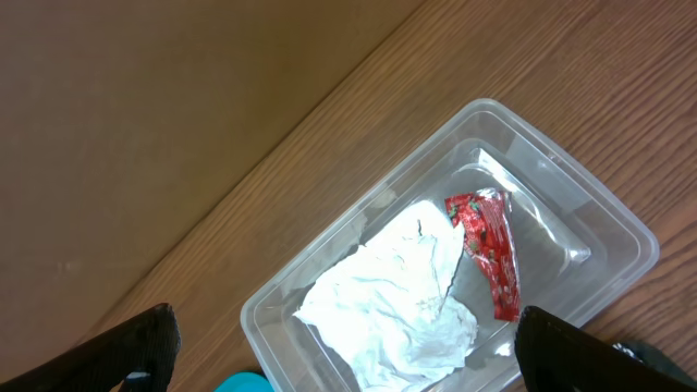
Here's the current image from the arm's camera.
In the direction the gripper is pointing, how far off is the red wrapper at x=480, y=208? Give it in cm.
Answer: 25.9
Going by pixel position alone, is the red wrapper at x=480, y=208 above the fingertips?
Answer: yes
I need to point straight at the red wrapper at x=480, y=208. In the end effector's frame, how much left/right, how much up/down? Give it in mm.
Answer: 139 to the right / 96 down
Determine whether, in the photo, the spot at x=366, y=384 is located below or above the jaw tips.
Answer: below
